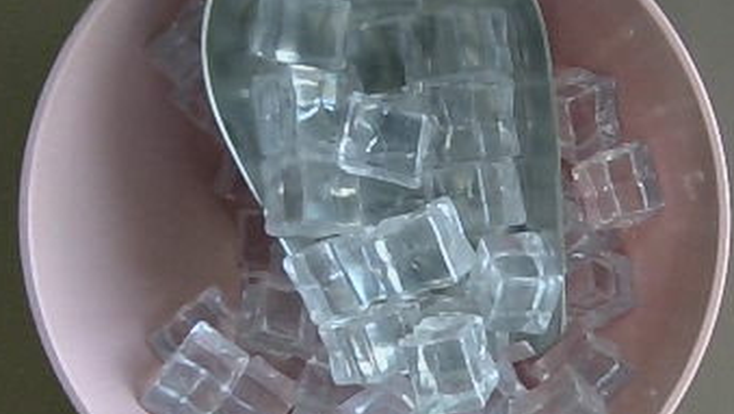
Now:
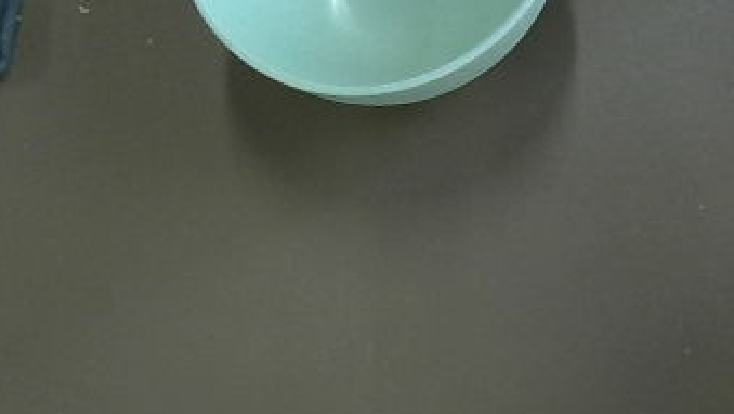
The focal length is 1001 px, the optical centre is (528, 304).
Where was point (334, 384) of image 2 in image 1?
out of view
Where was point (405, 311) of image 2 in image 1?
out of view
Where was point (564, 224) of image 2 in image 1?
out of view
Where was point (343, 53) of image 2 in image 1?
out of view
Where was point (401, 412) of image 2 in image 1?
out of view
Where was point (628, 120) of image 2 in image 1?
out of view
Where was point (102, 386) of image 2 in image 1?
out of view
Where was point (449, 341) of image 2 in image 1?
out of view
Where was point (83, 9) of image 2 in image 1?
out of view
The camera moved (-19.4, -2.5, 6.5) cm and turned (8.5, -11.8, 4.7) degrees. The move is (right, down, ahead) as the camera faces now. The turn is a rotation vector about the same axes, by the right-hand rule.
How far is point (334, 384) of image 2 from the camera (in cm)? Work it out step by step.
Match in image 1: out of view, so can't triangulate
Estimated depth: about 36.5 cm
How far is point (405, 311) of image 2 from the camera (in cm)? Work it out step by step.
Match in image 1: out of view, so can't triangulate
Estimated depth: about 36.4 cm
